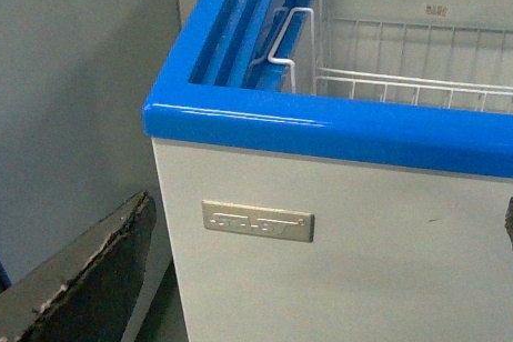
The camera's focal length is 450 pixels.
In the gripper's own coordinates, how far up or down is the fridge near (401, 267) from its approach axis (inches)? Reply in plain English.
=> The gripper should go 6.1 inches down.
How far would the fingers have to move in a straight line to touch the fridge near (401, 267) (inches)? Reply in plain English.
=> 8.1 inches from the fingertips.
